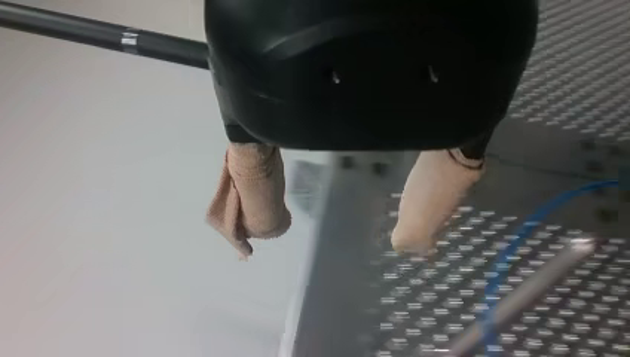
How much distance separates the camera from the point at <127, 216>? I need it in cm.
Its depth is about 35.5 cm.
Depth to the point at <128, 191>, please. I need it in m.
0.376 m or so.
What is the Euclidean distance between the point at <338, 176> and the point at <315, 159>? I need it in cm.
About 3.9 cm, straight-line.
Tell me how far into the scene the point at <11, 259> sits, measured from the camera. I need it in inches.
It's 12.7 in away.
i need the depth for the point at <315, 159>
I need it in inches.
Roughly 17.0 in.
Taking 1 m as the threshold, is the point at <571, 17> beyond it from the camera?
No.
